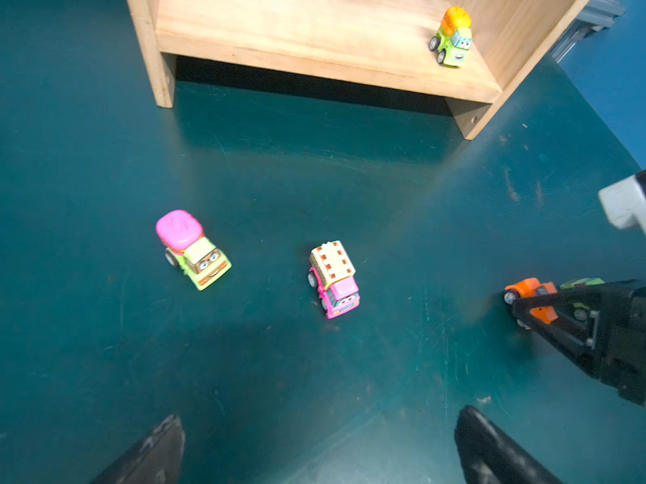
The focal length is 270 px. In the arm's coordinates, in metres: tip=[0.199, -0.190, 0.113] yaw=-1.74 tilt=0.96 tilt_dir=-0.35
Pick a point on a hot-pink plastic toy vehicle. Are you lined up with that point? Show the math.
Hot-pink plastic toy vehicle: at (332, 271)
Where the gripper would land if lowered vertically: (276, 420)
Offset right in the image ≈ 0.032 m
Offset up in the image ≈ 0.093 m
Image right, in the arm's axes = (cos(yaw), sin(yaw)) = (cos(-1.74), sin(-1.74)) = (-0.168, -0.986)
Image up, in the arm's axes = (-sin(yaw), cos(yaw)) = (0.986, -0.168)
Move = offset right × image right + offset up × image up = 0.032 × (-0.168, -0.986) + 0.093 × (0.986, -0.168) = (0.086, -0.047) m
Goal = tip + move = (0.199, -0.190) + (0.086, -0.047) = (0.285, -0.237) m
Length of the move = √(0.086² + (-0.047)²) = 0.098 m
Lined up (within 0.02 m)? 0.098 ≥ 0.02, so no
